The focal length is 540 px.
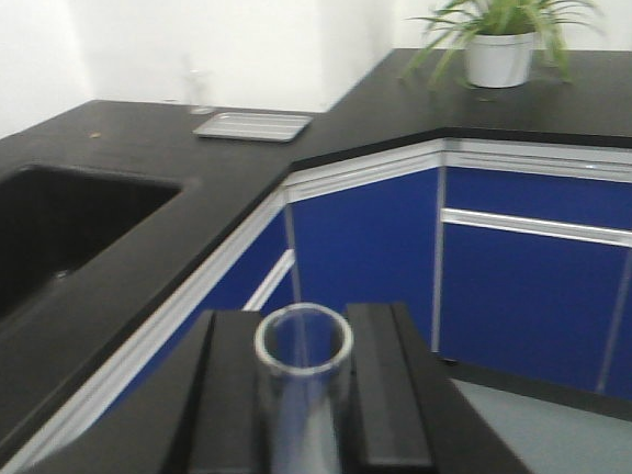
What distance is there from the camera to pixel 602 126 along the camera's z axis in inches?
42.76

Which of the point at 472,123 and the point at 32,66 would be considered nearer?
the point at 472,123

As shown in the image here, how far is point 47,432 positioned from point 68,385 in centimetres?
5.3

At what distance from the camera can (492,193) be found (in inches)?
47.91

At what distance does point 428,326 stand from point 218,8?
37.61 inches

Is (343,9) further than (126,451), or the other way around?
(343,9)

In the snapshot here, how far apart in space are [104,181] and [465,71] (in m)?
0.999

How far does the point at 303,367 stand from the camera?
0.106 metres

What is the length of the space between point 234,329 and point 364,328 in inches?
1.03

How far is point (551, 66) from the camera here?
1.491 metres

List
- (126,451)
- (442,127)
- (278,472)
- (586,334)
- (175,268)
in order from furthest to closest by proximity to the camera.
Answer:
(586,334) > (442,127) > (175,268) > (278,472) > (126,451)

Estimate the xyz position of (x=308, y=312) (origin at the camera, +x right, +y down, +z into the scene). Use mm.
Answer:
(-1, 14, 104)

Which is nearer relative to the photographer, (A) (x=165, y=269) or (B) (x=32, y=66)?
(A) (x=165, y=269)

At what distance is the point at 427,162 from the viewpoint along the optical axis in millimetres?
1200

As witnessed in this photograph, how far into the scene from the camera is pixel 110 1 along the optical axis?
1.330 metres

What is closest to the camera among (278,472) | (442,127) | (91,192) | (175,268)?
(278,472)

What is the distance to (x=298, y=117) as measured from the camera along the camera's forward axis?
122.9 cm

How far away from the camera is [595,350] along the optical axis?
51.76 inches

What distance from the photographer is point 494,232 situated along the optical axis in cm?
126.2

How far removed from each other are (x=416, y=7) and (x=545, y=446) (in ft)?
4.306

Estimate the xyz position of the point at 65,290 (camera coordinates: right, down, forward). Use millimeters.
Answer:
(-327, 69, 706)

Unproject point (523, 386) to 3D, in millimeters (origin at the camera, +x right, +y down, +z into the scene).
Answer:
(540, 388, 1454)

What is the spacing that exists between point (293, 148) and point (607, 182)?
2.091 feet
